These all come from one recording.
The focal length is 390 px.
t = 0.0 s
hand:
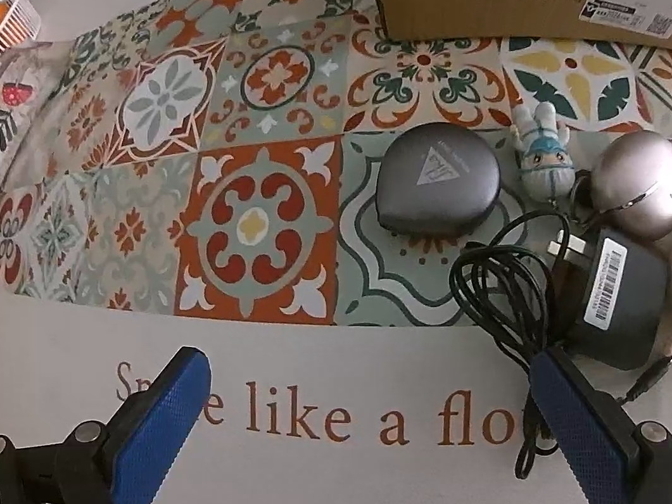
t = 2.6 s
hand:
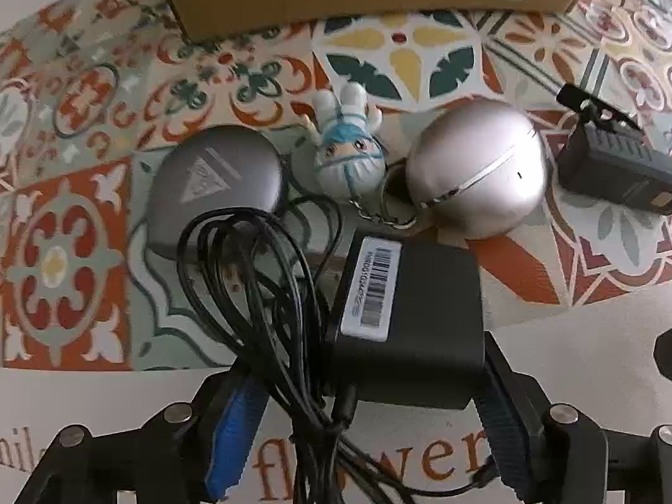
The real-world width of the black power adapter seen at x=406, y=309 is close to 4 centimetres.
